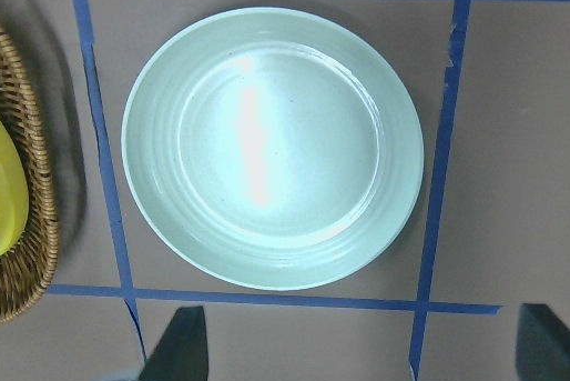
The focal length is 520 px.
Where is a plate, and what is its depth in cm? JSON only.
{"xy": [274, 142], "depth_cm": 35.3}
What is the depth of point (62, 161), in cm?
37.4
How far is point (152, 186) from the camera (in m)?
0.359
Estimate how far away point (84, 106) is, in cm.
35.5
